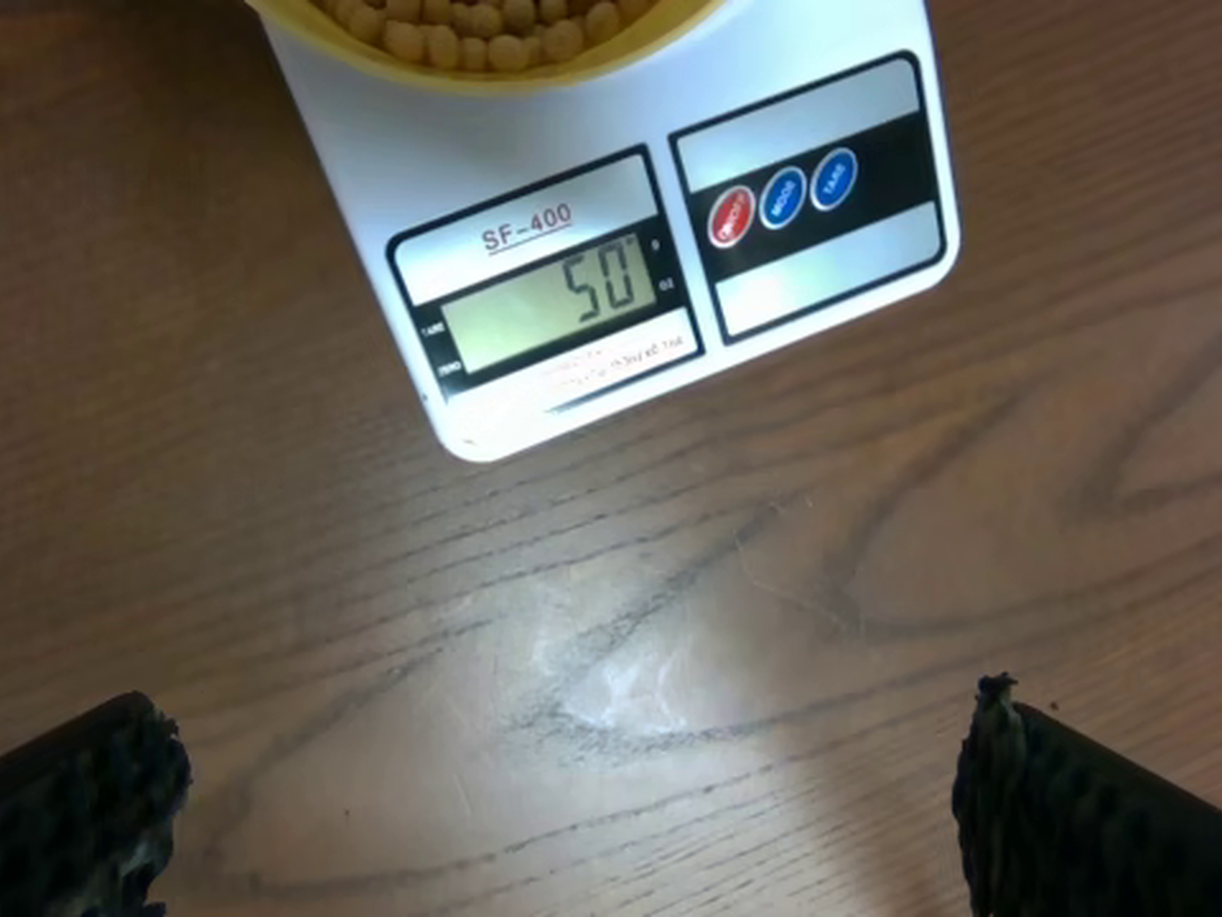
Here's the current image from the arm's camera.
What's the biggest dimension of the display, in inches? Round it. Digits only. 2
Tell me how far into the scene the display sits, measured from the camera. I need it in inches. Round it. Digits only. 8
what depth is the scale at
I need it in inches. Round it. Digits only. 8
